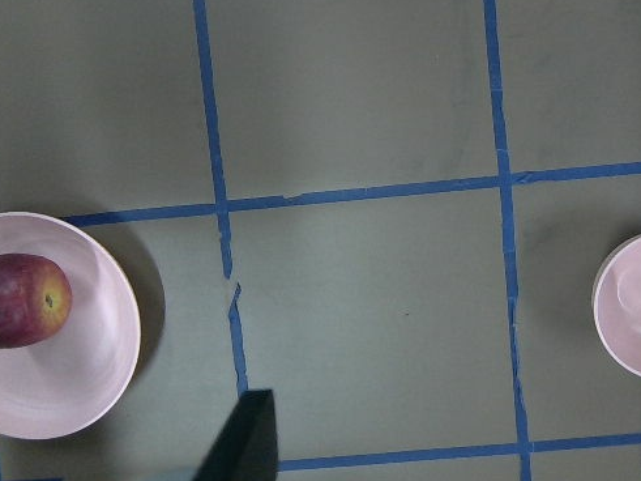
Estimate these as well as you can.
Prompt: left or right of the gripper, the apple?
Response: Left.

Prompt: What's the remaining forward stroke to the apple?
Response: 293 millimetres.

